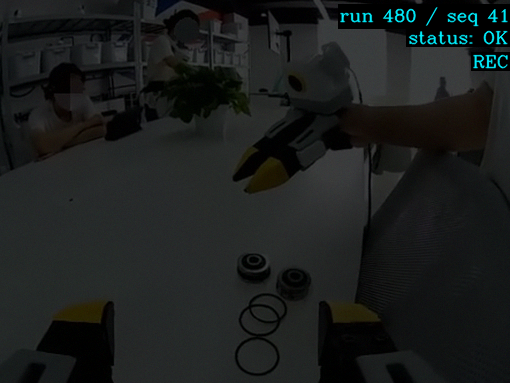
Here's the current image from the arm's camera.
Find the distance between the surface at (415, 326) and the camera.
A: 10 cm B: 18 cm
B
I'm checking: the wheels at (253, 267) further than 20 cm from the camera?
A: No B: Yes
B
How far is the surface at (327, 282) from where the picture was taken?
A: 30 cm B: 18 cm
A
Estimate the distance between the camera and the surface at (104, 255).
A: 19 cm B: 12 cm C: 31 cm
C
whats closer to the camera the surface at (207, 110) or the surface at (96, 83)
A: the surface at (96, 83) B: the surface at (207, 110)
B
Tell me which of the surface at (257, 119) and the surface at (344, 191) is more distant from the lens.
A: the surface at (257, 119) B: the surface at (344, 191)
A
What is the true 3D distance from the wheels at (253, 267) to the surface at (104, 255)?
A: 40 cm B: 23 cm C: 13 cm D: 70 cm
B
